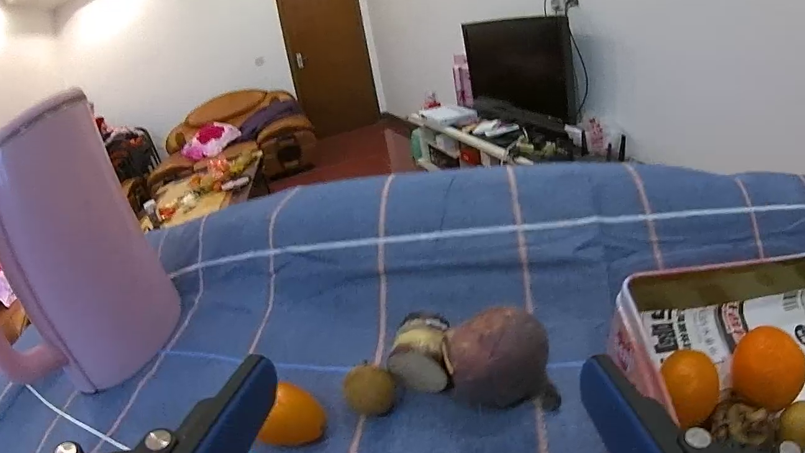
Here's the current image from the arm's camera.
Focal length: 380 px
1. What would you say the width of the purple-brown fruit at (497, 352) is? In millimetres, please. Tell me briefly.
The purple-brown fruit at (497, 352) is approximately 46 mm in width.
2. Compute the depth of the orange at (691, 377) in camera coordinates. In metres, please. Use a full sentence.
Along the camera's viewing axis, the orange at (691, 377) is 0.128 m out.
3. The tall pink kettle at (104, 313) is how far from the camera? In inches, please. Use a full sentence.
From the viewpoint of this photo, the tall pink kettle at (104, 313) is 7.9 in away.
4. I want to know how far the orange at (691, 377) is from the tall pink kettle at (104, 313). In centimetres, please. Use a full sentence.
Measured point to point, the orange at (691, 377) and the tall pink kettle at (104, 313) are 35.9 cm apart.
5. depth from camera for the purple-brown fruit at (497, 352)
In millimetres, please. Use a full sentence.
The range from the camera to the purple-brown fruit at (497, 352) is 157 mm.
